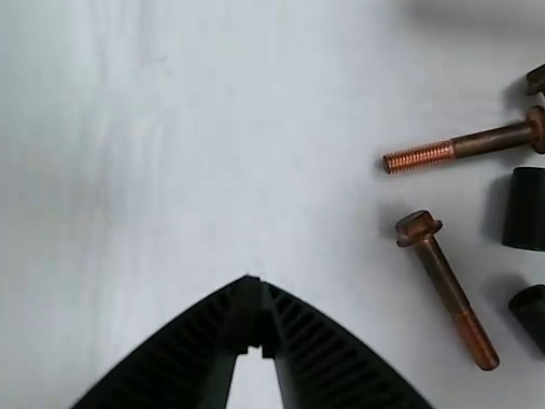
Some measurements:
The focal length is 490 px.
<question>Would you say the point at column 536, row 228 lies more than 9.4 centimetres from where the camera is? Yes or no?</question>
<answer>yes</answer>
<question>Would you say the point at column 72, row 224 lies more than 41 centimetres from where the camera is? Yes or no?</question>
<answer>no</answer>
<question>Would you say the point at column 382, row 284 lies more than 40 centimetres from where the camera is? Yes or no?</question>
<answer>no</answer>
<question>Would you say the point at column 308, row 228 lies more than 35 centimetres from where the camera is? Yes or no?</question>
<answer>no</answer>
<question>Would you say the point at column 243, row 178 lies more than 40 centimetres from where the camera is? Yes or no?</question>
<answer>no</answer>
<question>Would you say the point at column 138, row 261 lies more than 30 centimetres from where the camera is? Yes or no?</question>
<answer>no</answer>
